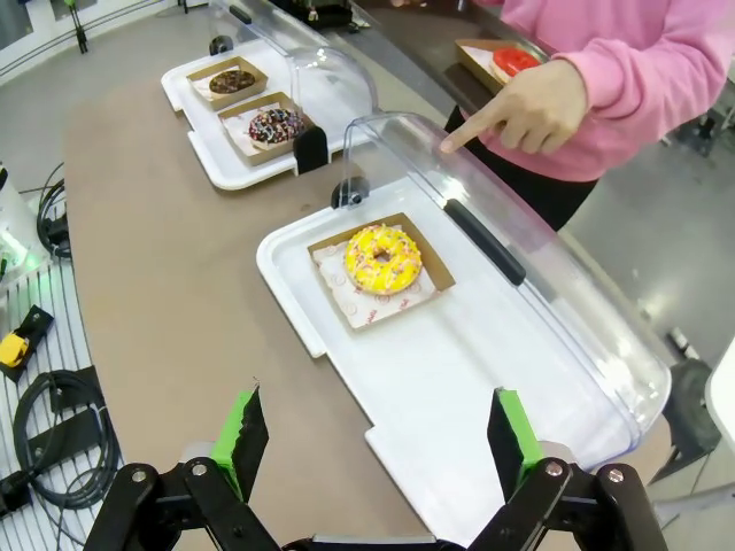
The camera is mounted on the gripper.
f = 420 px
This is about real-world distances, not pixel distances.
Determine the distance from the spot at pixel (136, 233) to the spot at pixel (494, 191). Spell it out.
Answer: Fifty centimetres.
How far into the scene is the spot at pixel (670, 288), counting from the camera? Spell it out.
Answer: One hundred seventy-one centimetres.
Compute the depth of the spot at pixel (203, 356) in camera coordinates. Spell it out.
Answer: Forty-six centimetres.
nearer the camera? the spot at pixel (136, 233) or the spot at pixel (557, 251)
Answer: The spot at pixel (557, 251).
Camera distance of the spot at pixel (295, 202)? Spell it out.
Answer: Sixty centimetres.
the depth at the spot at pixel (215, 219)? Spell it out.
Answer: Fifty-seven centimetres.
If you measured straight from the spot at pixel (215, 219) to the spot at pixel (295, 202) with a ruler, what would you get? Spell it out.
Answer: Twelve centimetres.
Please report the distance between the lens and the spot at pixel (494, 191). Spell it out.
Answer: Thirty-eight centimetres.
